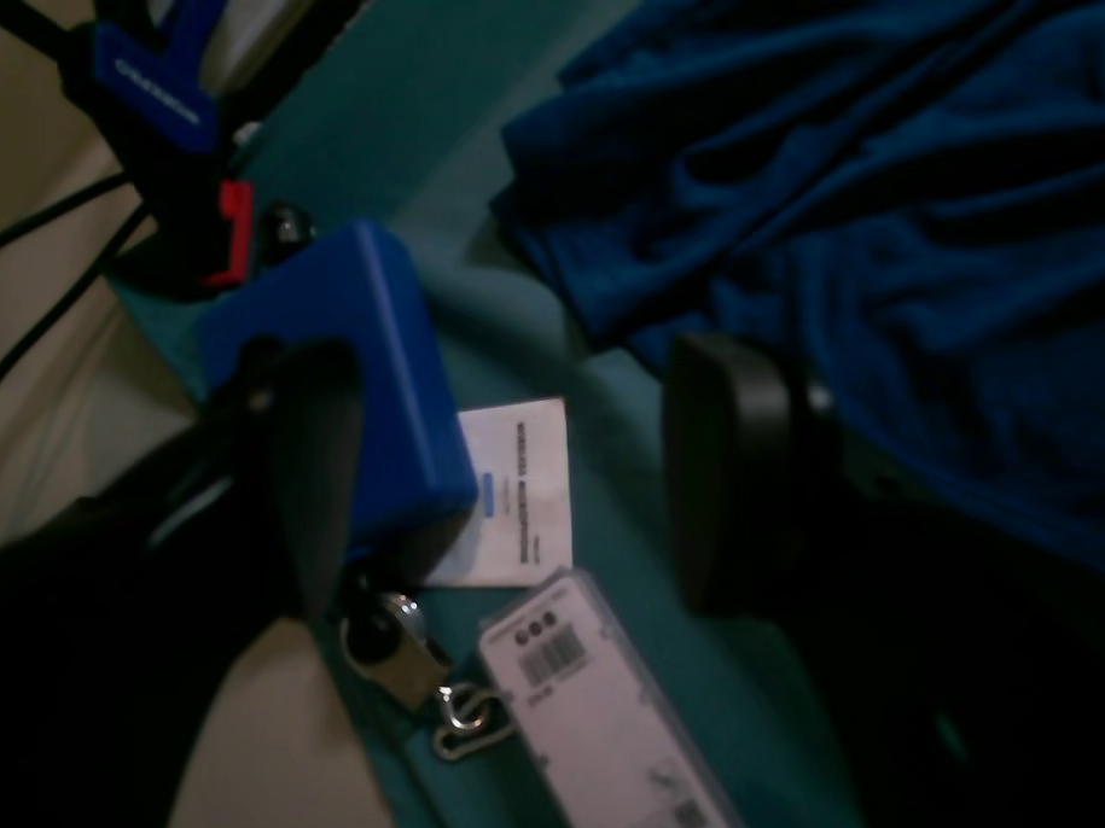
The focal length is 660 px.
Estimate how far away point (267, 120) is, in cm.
35.9
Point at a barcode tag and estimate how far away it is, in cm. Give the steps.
Position in the image: (593, 712)
Endpoints: (550, 787), (675, 711)
Size in pixels = sqrt((675 - 550)^2 + (787 - 711)^2) = 146 px
True size: about 4.9 cm
Distance from the camera = focal length * true size / size in pixels = 660 * 4.9 / 146 = 22.2 cm
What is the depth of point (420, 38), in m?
0.32
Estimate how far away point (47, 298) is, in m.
0.43
